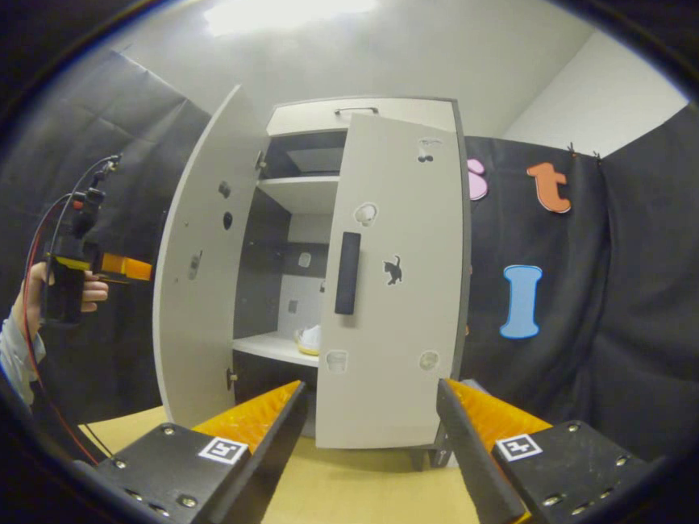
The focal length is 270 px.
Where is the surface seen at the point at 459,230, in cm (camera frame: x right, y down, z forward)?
(22.0, -7.6, 48.5)

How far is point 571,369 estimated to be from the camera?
2.309 ft

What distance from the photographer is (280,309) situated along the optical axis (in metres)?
0.83

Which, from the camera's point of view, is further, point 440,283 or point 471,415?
point 440,283

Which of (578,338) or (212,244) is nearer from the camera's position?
(212,244)

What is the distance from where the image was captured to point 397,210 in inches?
18.75

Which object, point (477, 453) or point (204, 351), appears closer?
point (477, 453)

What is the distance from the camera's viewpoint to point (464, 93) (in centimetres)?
164.0

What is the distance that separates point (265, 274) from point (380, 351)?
448 mm

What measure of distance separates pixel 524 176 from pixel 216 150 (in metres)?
1.15

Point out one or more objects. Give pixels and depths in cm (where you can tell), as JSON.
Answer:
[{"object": "shoe cabinet", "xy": [369, 110], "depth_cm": 60.8}, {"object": "yellow floor", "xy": [353, 488]}]

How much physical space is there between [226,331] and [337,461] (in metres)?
0.47

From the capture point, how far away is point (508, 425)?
73 mm

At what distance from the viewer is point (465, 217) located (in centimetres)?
49.1

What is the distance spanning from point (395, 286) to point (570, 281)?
34.42 inches

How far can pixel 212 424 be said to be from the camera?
0.08 meters

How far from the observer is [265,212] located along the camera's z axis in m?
0.70

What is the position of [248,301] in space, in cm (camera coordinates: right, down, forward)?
(-27.2, 11.5, 64.7)
